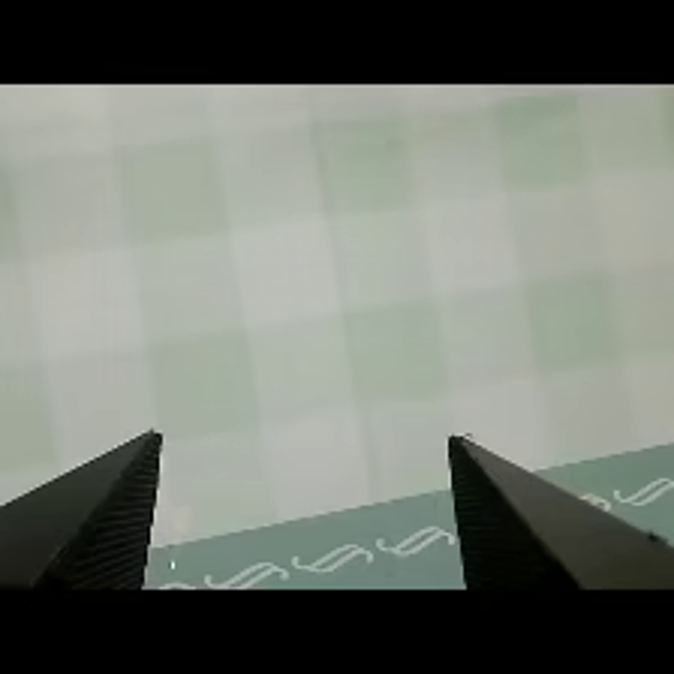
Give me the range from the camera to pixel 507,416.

That's 30.5 cm.

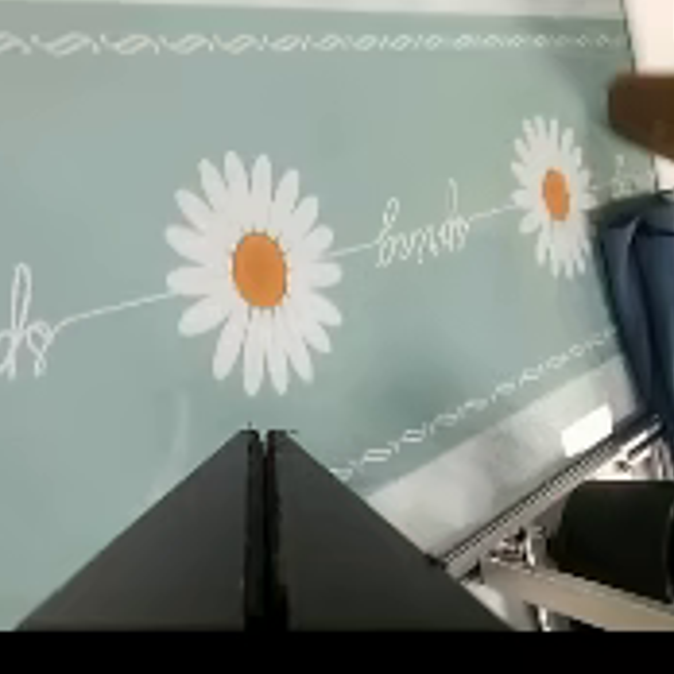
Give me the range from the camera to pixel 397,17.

That's 57.7 cm.

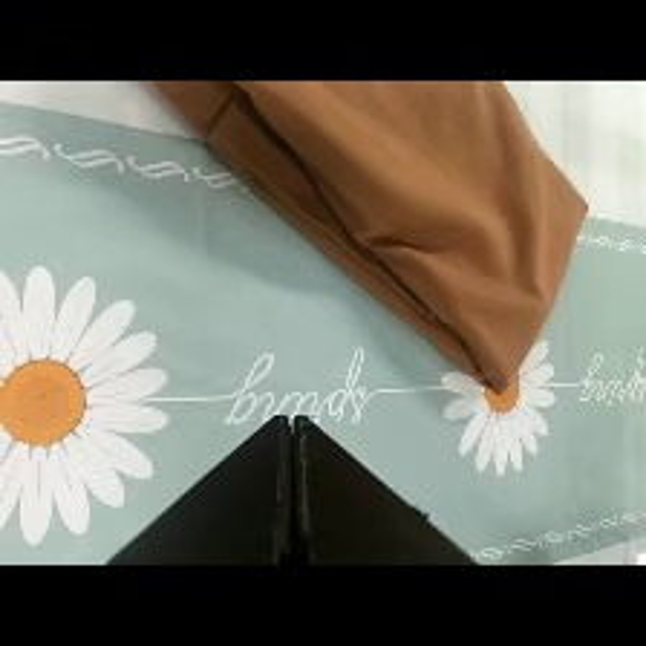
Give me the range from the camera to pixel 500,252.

That's 45.5 cm.

